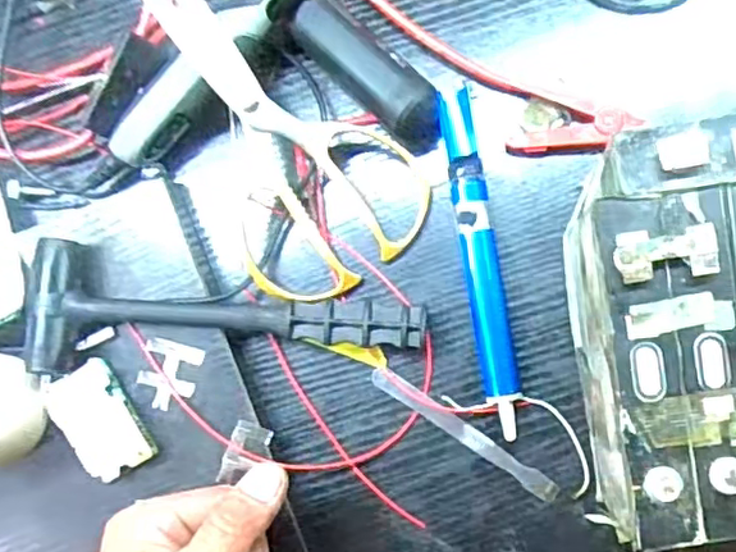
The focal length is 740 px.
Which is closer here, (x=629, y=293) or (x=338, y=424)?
(x=629, y=293)

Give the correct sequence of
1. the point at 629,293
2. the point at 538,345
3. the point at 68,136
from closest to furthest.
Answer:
the point at 629,293
the point at 538,345
the point at 68,136

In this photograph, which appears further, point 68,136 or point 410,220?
point 68,136

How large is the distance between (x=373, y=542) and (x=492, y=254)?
0.570 feet

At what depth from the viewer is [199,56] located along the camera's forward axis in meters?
0.400

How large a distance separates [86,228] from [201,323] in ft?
0.264

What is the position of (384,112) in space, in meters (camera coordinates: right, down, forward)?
(0.011, -0.083, 0.396)

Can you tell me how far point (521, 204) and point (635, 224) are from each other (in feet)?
0.381

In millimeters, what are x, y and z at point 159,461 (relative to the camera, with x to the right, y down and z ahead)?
(-113, 105, 431)

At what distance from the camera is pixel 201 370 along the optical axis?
1.383 feet

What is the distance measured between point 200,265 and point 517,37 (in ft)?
0.707

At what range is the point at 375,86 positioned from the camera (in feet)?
1.303

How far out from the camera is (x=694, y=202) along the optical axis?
29.8 centimetres

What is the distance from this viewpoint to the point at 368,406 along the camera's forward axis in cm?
42.0

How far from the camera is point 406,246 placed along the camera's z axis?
1.363ft

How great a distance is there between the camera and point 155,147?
1.393 ft

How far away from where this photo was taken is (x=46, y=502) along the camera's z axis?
1.394 ft

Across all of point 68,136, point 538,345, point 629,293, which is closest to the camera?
point 629,293

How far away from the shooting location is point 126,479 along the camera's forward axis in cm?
42.6

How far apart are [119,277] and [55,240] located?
0.035 meters

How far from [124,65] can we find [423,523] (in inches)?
11.65

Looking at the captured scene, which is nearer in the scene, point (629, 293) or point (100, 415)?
point (629, 293)

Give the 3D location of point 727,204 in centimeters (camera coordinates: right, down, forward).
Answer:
(15.1, -3.0, 29.6)
